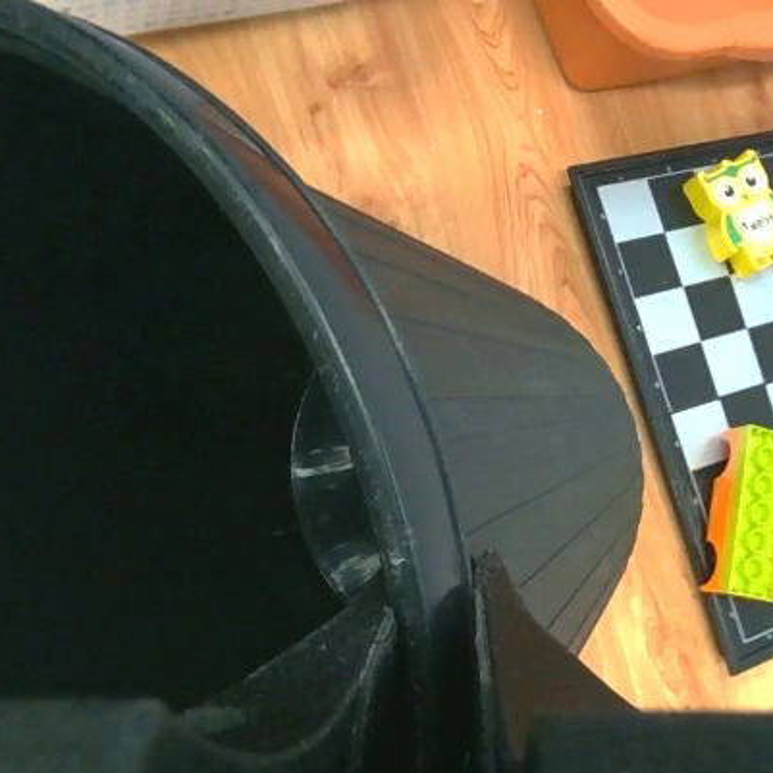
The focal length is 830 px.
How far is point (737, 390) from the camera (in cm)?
51.0
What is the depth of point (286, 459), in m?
0.254
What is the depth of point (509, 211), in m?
0.499
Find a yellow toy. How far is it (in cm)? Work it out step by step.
Position in the image: (741, 207)
Edges: (721, 163), (766, 266)
Size in the image = √((766 − 721)² + (266 − 163)²) = 112 px
Physical size ≈ 6.8 cm
Distance = focal length × physical size / size in the image = 830 × 6.8 / 112 = 50.4 cm
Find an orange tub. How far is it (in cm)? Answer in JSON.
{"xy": [627, 43], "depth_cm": 42.2}
